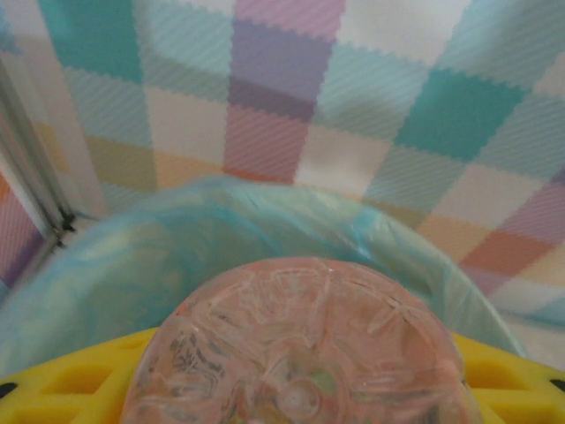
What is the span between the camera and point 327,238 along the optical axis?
0.255 meters

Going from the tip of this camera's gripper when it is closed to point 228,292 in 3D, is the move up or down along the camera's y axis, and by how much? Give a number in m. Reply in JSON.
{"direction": "up", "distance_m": 0.019}

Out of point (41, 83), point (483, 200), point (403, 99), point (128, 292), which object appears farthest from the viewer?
point (483, 200)

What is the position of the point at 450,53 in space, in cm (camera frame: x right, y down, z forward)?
(14.4, -13.3, 28.5)

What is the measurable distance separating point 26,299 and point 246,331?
0.489 ft

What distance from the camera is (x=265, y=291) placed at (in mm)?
69

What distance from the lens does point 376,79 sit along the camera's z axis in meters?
0.312

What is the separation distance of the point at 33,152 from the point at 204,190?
346 millimetres

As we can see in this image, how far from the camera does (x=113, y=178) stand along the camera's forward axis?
47.2cm

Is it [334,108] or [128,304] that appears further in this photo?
[334,108]

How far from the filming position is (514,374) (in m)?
0.065

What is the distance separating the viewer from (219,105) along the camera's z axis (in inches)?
14.13

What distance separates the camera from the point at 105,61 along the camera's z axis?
1.112 ft

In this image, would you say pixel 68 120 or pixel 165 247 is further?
pixel 68 120

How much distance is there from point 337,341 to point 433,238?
0.451 meters

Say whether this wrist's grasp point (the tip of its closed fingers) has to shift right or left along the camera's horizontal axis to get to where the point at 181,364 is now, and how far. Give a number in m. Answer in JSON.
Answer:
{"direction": "left", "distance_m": 0.017}

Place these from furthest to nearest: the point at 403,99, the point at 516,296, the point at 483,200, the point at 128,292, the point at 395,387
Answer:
the point at 516,296
the point at 483,200
the point at 403,99
the point at 128,292
the point at 395,387

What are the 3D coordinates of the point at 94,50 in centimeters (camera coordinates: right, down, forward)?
(-17.6, -15.7, 33.1)

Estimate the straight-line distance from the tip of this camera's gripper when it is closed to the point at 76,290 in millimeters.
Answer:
134

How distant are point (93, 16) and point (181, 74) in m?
0.087

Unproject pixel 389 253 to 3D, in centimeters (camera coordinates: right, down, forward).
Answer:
(7.9, 2.9, 24.3)

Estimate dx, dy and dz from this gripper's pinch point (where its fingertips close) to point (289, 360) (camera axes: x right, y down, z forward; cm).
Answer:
(0.1, -1.0, -3.4)

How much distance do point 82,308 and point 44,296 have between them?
2.3 cm

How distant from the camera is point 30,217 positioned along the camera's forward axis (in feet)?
1.638

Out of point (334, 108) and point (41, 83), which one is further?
point (41, 83)

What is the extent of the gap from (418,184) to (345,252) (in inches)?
7.48

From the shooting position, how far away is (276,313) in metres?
0.066
